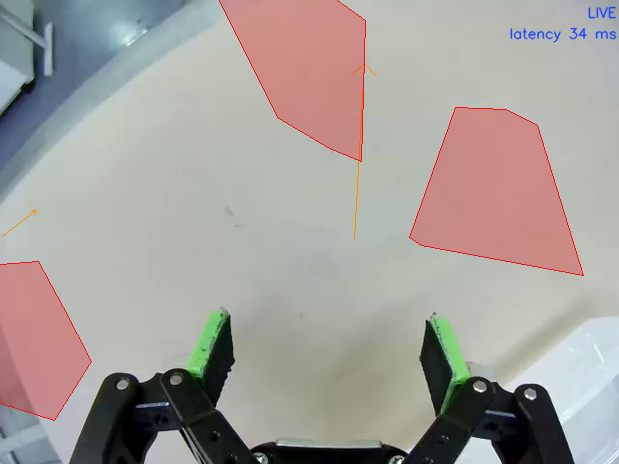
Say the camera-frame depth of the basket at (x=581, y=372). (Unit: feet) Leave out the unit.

0.7

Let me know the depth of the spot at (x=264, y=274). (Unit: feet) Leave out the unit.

0.8

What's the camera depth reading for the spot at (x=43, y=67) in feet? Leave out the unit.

4.4

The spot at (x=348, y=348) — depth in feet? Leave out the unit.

0.8

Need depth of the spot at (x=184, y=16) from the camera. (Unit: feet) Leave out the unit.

4.0

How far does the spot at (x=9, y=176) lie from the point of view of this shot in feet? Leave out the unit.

4.4

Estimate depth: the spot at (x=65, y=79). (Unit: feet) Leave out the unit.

4.2

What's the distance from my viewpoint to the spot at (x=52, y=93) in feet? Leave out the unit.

4.3

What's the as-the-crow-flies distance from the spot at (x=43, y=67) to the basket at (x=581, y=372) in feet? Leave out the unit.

7.3

